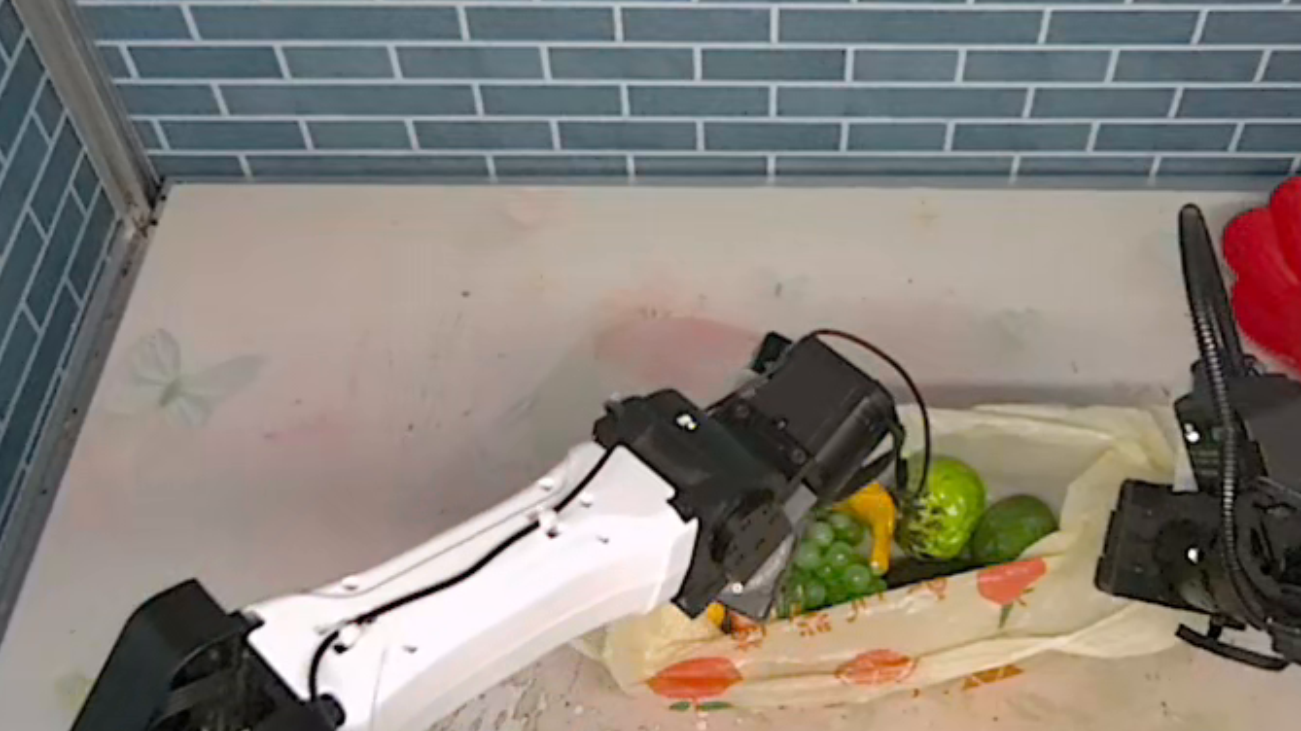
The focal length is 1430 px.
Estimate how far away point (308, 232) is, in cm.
121.6
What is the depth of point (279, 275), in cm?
117.6
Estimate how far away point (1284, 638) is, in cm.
64.4
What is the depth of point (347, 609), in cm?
49.9
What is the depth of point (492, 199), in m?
1.23
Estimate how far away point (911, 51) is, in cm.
116.4
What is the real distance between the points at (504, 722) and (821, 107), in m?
0.57
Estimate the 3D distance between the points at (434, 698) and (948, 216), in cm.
79.5
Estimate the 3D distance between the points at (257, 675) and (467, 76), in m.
0.78
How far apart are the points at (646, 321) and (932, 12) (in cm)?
33.4
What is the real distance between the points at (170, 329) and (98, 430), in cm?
10.1
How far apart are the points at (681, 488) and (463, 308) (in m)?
0.60
